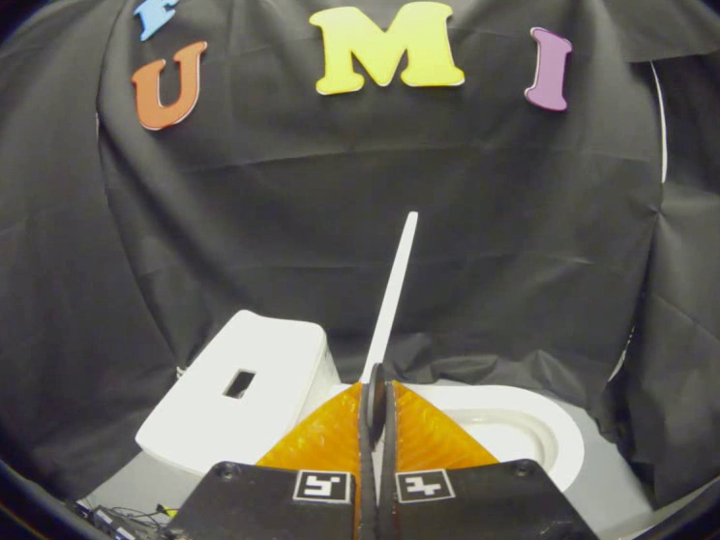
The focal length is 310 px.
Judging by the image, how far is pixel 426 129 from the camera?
76.1 centimetres

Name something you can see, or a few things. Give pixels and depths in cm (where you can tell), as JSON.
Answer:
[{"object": "toilet lid", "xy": [394, 293]}, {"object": "tank", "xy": [242, 389], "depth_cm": 40.6}, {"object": "toilet bowl", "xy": [526, 428], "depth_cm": 44.3}]

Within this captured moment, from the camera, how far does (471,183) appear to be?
833mm

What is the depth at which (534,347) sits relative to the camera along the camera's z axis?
107.7 cm

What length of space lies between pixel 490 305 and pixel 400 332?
368mm

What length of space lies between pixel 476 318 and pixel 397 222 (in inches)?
20.78

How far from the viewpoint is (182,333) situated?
4.151ft

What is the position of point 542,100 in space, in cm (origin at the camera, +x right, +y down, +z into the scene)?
(50.1, -54.6, 63.0)

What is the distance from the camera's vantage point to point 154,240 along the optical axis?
1089mm

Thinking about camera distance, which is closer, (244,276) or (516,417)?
(516,417)

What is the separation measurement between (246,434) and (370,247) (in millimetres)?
775

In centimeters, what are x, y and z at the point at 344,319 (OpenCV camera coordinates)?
(-6.2, 21.8, 118.0)

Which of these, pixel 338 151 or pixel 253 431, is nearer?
pixel 253 431

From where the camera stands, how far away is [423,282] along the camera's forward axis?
1054 millimetres

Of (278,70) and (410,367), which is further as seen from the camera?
(410,367)

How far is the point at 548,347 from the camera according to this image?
1055mm

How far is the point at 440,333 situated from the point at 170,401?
3.339 ft

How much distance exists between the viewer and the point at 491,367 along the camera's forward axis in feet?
3.83
